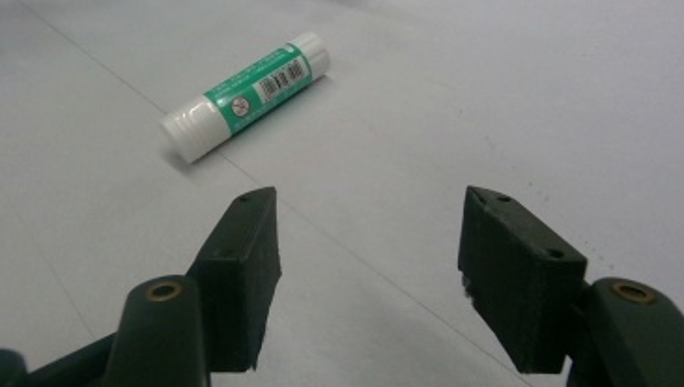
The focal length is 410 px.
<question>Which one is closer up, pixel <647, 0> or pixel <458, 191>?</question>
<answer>pixel <458, 191></answer>
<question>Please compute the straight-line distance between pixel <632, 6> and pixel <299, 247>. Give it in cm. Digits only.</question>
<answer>24.4</answer>
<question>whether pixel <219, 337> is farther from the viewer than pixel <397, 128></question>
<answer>Nope.</answer>
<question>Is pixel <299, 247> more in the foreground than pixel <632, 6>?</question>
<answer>Yep.</answer>
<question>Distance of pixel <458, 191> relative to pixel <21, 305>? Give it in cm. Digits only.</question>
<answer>19.4</answer>
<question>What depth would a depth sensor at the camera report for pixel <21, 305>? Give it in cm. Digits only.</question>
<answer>16.8</answer>
